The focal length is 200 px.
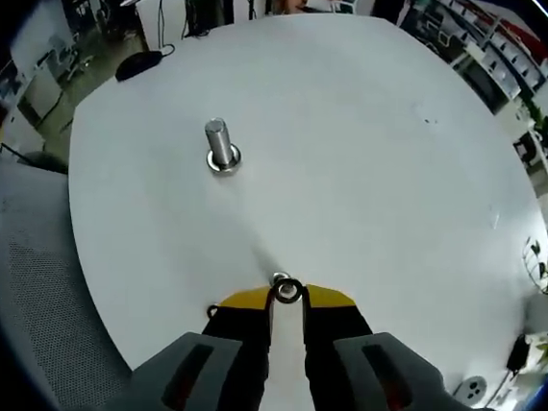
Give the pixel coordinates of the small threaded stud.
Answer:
(281, 278)

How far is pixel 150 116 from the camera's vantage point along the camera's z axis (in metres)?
0.238

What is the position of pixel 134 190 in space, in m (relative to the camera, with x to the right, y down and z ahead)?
(-0.166, -0.016, 0.200)

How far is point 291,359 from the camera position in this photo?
15.6 cm

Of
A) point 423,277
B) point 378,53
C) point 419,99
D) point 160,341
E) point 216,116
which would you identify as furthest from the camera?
point 378,53

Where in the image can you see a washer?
(211, 310)

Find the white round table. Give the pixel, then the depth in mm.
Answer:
(388, 187), 221 mm

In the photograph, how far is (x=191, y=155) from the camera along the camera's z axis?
0.219 meters

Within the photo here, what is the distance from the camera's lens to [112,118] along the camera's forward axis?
0.237 m

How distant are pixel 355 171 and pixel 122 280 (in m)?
0.296

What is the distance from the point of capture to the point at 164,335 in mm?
153

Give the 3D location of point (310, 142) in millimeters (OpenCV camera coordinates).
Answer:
(43, -75, 233)

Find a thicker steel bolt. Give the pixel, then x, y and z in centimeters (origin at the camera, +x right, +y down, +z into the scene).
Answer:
(219, 146), at (-4.9, -5.3, 17.4)

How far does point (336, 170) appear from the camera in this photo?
22.3 centimetres

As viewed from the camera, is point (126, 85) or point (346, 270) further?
point (126, 85)

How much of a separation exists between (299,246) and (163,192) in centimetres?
15.6

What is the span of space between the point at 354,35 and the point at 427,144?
386 millimetres

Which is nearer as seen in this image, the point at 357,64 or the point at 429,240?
the point at 429,240

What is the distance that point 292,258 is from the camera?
189mm

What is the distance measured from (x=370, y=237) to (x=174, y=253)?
0.204 meters

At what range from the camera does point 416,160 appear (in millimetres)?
240
